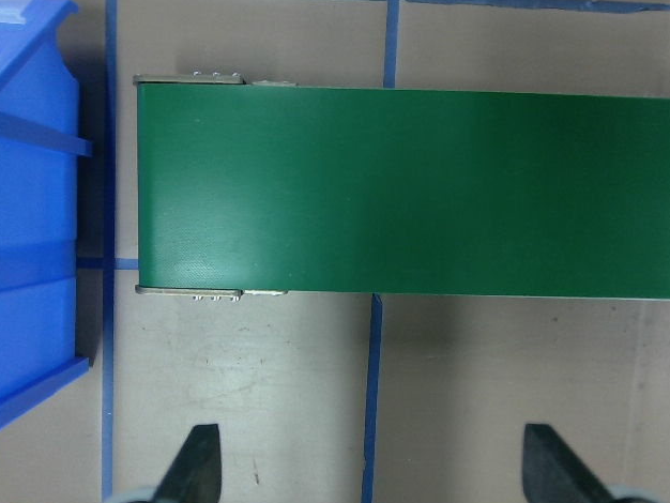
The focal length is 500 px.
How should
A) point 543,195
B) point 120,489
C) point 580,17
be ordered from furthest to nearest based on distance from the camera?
1. point 120,489
2. point 580,17
3. point 543,195

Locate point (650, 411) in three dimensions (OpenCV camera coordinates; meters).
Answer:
(0.288, 0.146, 0.449)

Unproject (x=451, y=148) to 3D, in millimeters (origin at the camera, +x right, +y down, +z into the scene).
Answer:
(85, -75, 363)

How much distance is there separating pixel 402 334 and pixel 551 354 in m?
0.14

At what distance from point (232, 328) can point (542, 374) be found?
28.1 centimetres

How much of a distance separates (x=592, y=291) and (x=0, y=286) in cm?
41.6

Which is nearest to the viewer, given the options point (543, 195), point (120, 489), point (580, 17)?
point (543, 195)

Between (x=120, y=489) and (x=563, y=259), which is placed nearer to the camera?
(x=563, y=259)

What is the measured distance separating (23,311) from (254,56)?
0.884 ft

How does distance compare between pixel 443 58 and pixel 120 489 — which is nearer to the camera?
pixel 443 58

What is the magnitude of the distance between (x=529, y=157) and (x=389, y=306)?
6.66 inches

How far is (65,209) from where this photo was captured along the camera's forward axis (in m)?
0.41

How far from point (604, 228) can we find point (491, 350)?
0.14 metres

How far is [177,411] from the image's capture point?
447mm

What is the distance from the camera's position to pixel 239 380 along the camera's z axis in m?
0.45

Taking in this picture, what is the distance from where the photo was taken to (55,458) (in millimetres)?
450

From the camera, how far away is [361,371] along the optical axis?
445mm

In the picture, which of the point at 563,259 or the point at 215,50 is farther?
the point at 215,50

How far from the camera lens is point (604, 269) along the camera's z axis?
36.9 cm

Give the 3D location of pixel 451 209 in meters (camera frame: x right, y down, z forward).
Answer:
(0.086, -0.031, 0.366)

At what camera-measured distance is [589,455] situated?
452 mm

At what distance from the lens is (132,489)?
0.45m

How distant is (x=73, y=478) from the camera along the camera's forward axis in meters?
0.45
